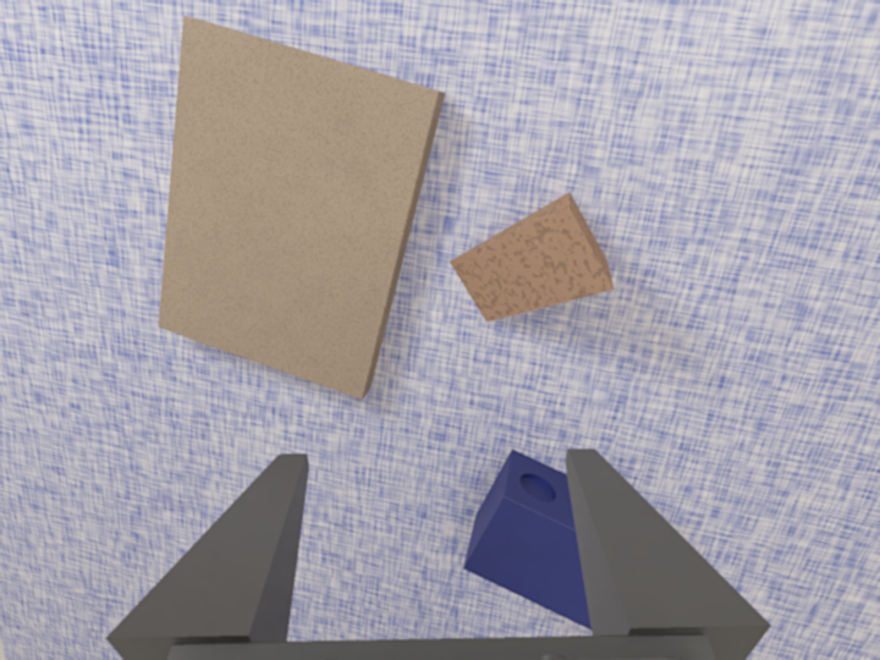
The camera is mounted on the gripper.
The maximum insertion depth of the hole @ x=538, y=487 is 0.4 cm.
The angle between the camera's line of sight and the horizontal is 66°.
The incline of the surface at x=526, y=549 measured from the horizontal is 0°.
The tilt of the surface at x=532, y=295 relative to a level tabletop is 37°.
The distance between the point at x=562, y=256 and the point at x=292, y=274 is 19.7 cm.
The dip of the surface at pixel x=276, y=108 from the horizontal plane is 0°.
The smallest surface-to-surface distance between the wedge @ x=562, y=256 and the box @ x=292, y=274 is 3.2 cm.
